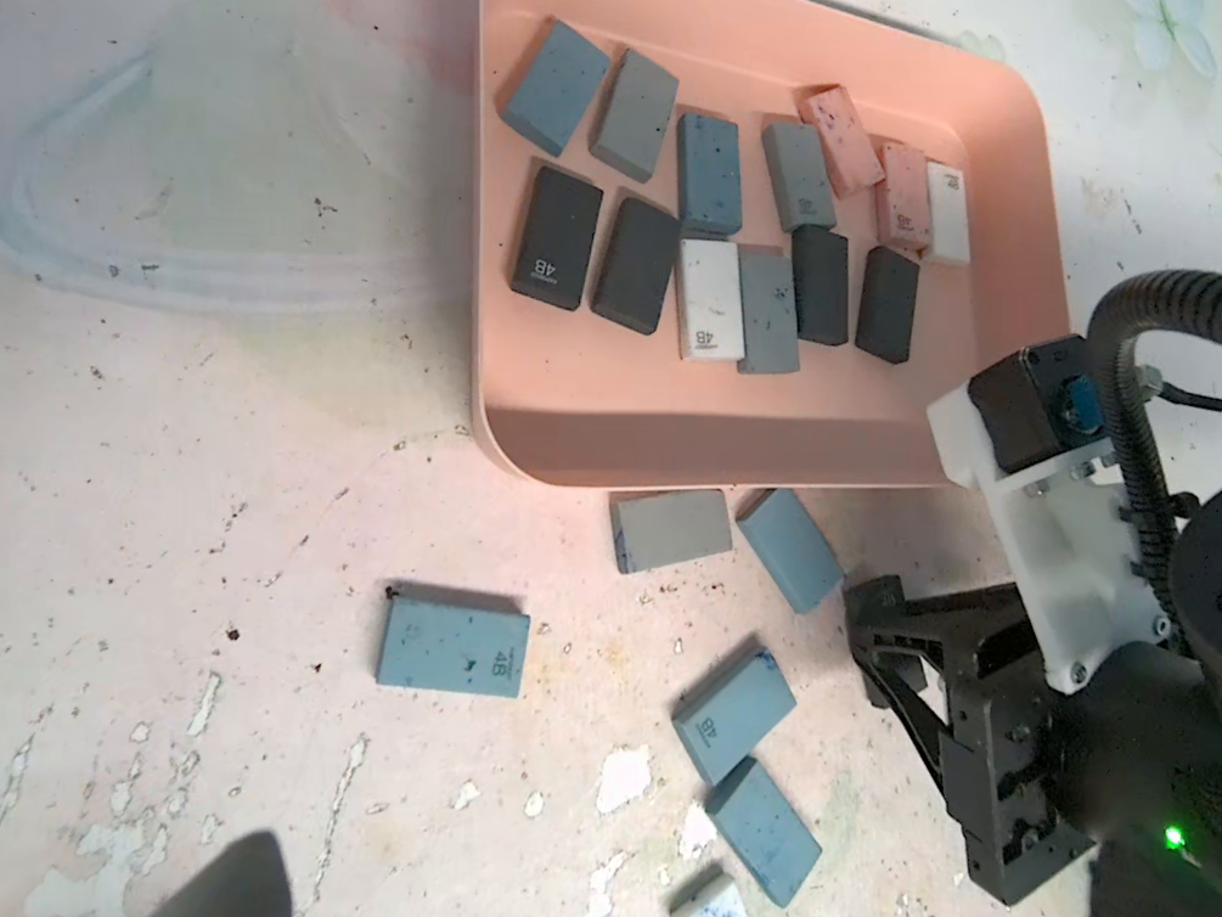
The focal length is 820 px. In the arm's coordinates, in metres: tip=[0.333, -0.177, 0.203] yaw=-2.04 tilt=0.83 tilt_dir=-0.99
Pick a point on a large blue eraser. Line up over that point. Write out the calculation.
Large blue eraser: pixel (452, 650)
Spot straight below the gripper: (404, 680)
Gap right in the picture ~ 0.013 m
Gap up in the picture ~ 0.007 m
Picture right, in the arm's axes = (cos(yaw), sin(yaw)) = (cos(-2.04), sin(-2.04)) = (-0.452, -0.892)
Picture up, in the arm's axes = (-sin(yaw), cos(yaw)) = (0.892, -0.452)
Move = gap right * picture right + gap up * picture up = 0.013 * (-0.452, -0.892) + 0.007 * (0.892, -0.452) = (0.000, -0.015) m
New position = tip + move = (0.333, -0.177) + (0.000, -0.015) = (0.333, -0.192) m
Length of the move = sqrt(0.000**2 + (-0.015)**2) = 0.015 m
Lined up to begin with (within 0.02 m)? 0.015 < 0.02, so yes
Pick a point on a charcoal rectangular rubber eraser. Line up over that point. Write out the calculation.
Charcoal rectangular rubber eraser: pixel (638, 254)
Spot straight below the gripper: (404, 680)
Gap right in the picture ~ 0.073 m
Gap up in the picture ~ 0.138 m
Picture right, in the arm's axes = (cos(yaw), sin(yaw)) = (cos(-2.04), sin(-2.04)) = (-0.452, -0.892)
Picture up, in the arm's axes = (-sin(yaw), cos(yaw)) = (0.892, -0.452)
Move = gap right * picture right + gap up * picture up = 0.073 * (-0.452, -0.892) + 0.138 * (0.892, -0.452) = (0.090, -0.127) m
New position = tip + move = (0.333, -0.177) + (0.090, -0.127) = (0.423, -0.304) m
Length of the move = sqrt(0.090**2 + (-0.127)**2) = 0.156 m
Lined up to begin with (within 0.02 m)? 0.156 >= 0.02, so no
